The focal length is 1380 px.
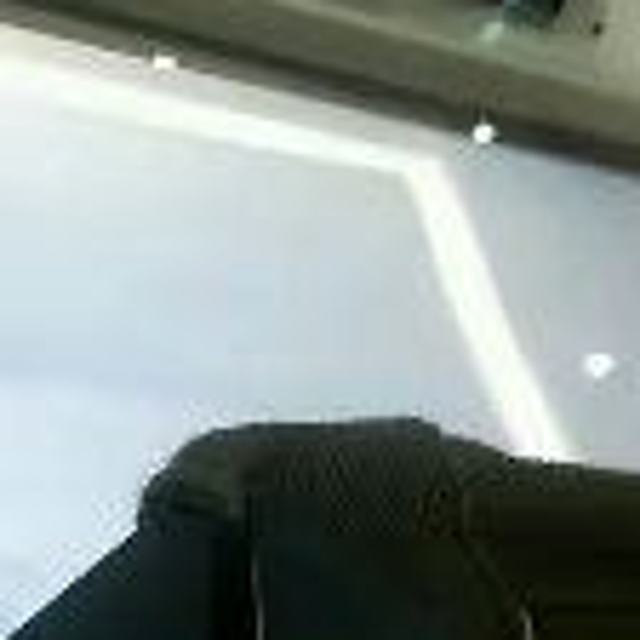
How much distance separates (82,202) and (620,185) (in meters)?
0.342

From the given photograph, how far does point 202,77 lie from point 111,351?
0.232 metres

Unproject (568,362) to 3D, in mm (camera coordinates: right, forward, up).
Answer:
(114, 645, -20)

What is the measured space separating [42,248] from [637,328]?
0.299m

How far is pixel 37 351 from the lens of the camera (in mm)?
518

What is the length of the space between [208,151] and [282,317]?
0.385ft

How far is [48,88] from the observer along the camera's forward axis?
655 mm

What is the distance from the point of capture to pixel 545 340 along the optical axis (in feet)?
2.139

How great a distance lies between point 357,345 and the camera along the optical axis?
0.595 m

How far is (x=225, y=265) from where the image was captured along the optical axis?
0.603 m

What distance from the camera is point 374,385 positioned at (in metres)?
0.580

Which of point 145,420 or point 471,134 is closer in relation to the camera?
point 145,420

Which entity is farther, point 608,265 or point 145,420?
point 608,265

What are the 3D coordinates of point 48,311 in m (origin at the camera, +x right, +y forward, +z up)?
(-0.107, 0.537, 0.003)

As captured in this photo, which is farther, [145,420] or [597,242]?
[597,242]

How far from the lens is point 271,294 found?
600mm

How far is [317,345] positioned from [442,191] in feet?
0.560

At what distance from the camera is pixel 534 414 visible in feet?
1.987

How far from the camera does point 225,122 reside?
0.693 metres

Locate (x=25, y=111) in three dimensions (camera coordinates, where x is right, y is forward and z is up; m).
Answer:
(-0.138, 0.634, 0.098)

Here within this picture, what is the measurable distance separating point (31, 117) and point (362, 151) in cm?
18.1
